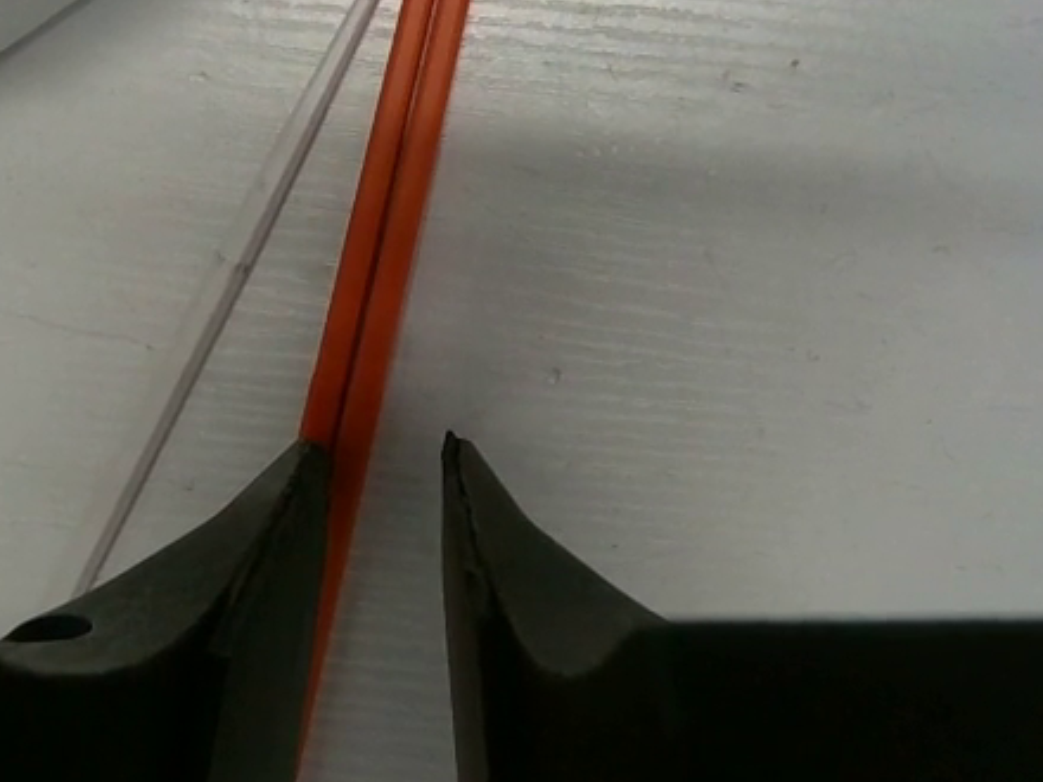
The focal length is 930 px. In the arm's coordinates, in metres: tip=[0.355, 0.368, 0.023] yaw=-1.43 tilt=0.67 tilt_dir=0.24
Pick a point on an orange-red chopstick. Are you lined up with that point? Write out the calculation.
Orange-red chopstick: pixel (434, 84)
Going straight down, the gripper lands at: (387, 451)
Gap right in the image ≈ 0.007 m
Gap up in the image ≈ 0.059 m
Image right, in the arm's axes = (cos(yaw), sin(yaw)) = (cos(-1.43), sin(-1.43)) = (0.140, -0.990)
Image up, in the arm's axes = (-sin(yaw), cos(yaw)) = (0.990, 0.140)
Move = gap right × image right + gap up × image up = 0.007 × (0.140, -0.990) + 0.059 × (0.990, 0.140) = (0.059, 0.001) m
New position = tip + move = (0.355, 0.368) + (0.059, 0.001) = (0.414, 0.369) m
Length of the move = √(0.059² + 0.001²) = 0.059 m
Lined up (within 0.02 m)? 0.059 ≥ 0.02, so no
